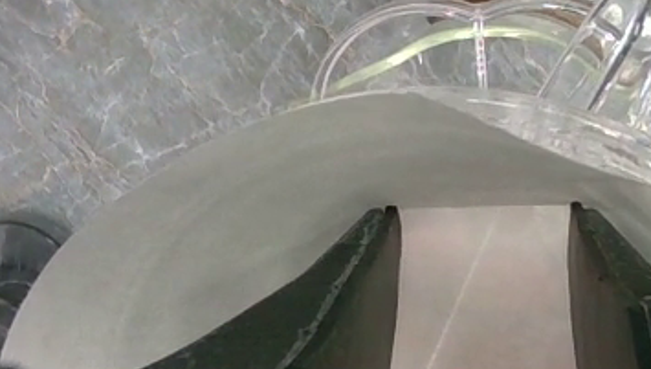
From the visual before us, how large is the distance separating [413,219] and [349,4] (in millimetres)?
182

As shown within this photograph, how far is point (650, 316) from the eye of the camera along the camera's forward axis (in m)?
0.09

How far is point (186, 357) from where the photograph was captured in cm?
8.4

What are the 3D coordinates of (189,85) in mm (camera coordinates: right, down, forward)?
(-54, -42, 345)

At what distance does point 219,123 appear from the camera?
0.35 metres

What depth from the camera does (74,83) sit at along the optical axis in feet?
1.19

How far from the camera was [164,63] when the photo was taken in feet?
1.13

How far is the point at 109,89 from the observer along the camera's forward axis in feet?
1.17

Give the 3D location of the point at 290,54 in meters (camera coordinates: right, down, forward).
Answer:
(-0.013, -0.053, 0.325)

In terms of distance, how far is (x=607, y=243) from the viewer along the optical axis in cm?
11.2

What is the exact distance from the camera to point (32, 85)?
1.208 ft

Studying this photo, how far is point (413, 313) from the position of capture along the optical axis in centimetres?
14.2

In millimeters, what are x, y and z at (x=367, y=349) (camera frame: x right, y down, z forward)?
(6, 21, 105)
